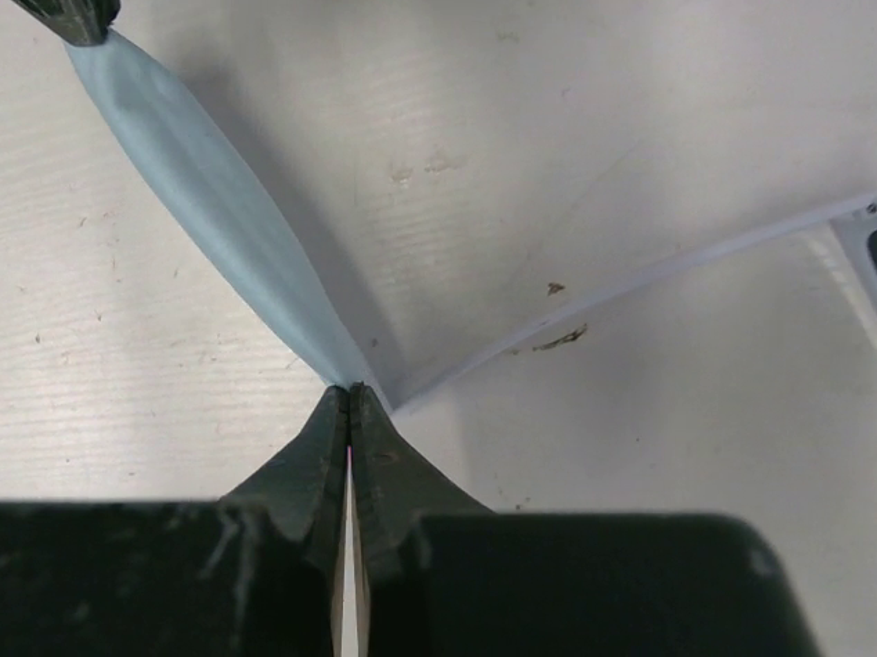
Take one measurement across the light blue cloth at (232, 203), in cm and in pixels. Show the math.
Real span ≈ 2.4 cm
Endpoints: (191, 237), (259, 183)
Apparent span = √((259 − 191)² + (237 − 183)²) = 87 px
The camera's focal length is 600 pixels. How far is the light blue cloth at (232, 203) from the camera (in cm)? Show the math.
Distance from the camera = focal length × real span ÷ apparent span = 600 × 2.4 ÷ 87 = 16.6 cm
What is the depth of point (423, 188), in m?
0.191
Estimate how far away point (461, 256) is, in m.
0.191
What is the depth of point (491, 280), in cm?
18.9
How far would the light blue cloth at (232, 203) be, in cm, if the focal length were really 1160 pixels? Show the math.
Distance from the camera = focal length × real span ÷ apparent span = 1160 × 2.4 ÷ 87 = 32.0 cm
